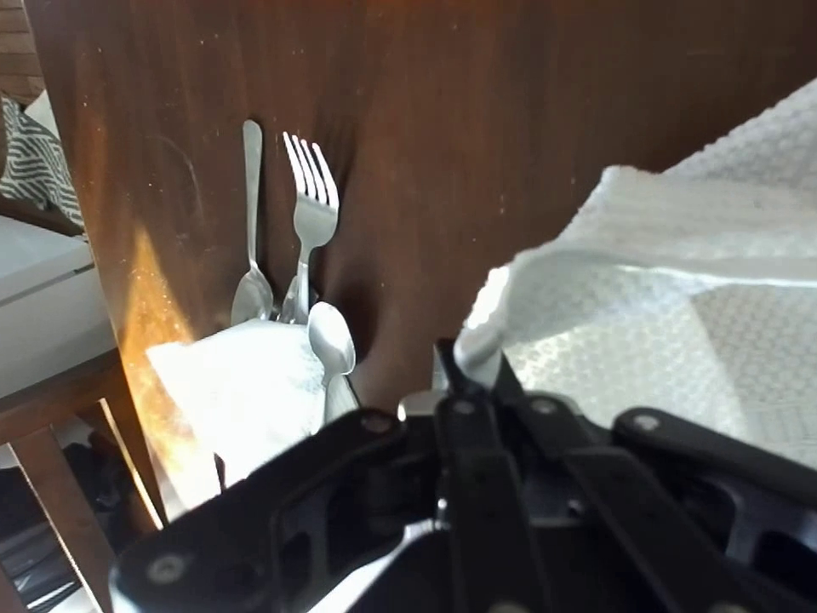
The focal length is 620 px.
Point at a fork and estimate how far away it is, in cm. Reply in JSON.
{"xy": [317, 190], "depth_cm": 31.5}
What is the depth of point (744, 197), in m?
0.157
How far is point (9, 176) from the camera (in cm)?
227.2
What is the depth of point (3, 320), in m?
1.827
